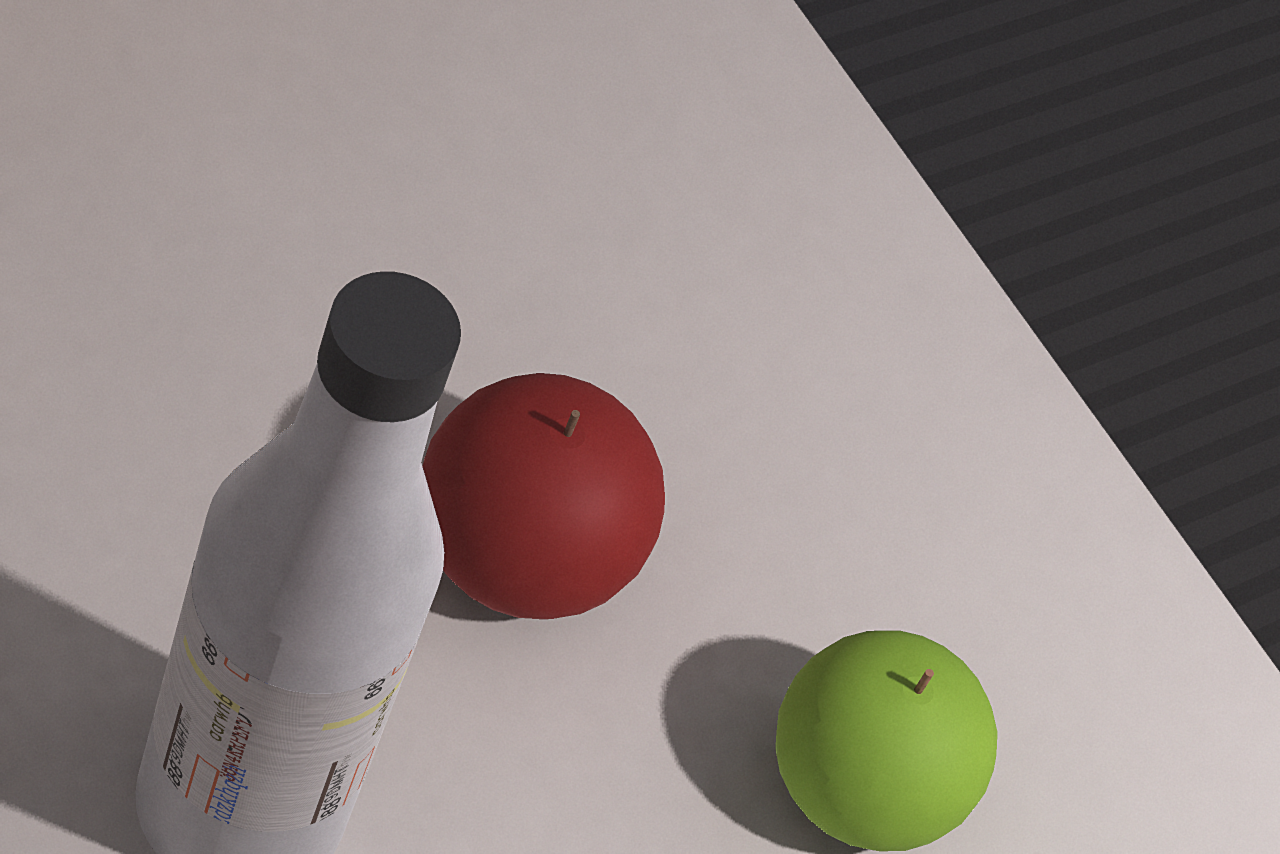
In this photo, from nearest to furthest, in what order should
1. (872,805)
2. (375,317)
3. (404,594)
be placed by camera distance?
(375,317)
(404,594)
(872,805)

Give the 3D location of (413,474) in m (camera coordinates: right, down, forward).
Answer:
(-0.053, 0.011, 0.765)

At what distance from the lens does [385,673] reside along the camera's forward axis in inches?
31.98

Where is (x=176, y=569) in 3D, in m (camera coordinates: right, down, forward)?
(-0.136, 0.042, 0.950)

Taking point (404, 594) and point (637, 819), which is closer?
point (404, 594)

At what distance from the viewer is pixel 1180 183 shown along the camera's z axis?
2.273 metres

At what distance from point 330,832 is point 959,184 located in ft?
4.581

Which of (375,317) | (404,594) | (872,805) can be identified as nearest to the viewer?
(375,317)

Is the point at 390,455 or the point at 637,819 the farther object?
the point at 637,819

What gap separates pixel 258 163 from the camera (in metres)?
1.042

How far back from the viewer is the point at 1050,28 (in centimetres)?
232.8

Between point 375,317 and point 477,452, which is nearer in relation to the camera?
point 375,317

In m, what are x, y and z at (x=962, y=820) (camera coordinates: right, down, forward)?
(0.093, 0.113, 0.934)

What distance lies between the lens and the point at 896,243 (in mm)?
1091

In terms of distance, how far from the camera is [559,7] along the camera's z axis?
1.113m

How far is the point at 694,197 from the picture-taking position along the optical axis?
108.0cm

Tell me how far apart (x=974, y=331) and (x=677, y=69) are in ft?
0.452

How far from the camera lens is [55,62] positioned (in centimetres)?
104.5

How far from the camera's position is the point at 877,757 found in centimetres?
91.1

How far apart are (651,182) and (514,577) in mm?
200

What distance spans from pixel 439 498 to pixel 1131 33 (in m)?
1.502

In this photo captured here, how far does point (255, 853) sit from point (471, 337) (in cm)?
21.3

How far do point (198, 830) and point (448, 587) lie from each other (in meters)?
0.131
